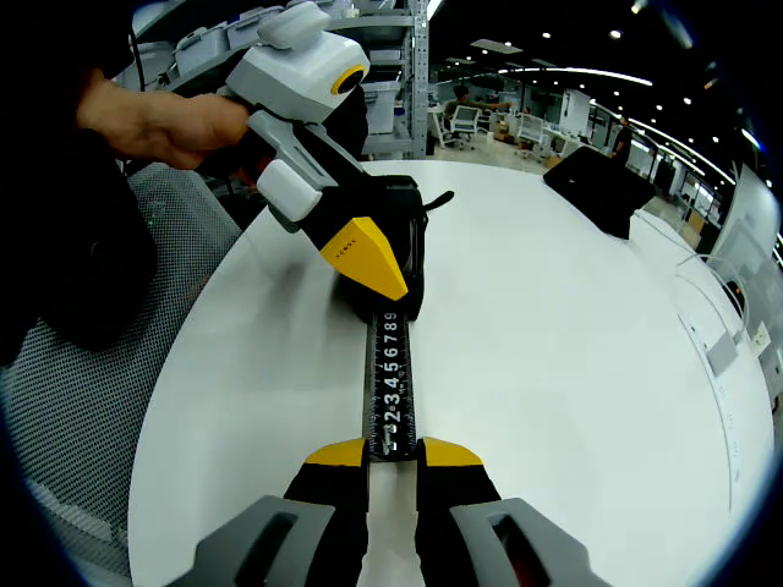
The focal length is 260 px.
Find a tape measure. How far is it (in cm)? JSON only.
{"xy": [389, 421], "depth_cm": 11.6}
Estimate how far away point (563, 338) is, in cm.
17.4
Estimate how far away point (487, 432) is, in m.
0.13
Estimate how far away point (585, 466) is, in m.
0.11
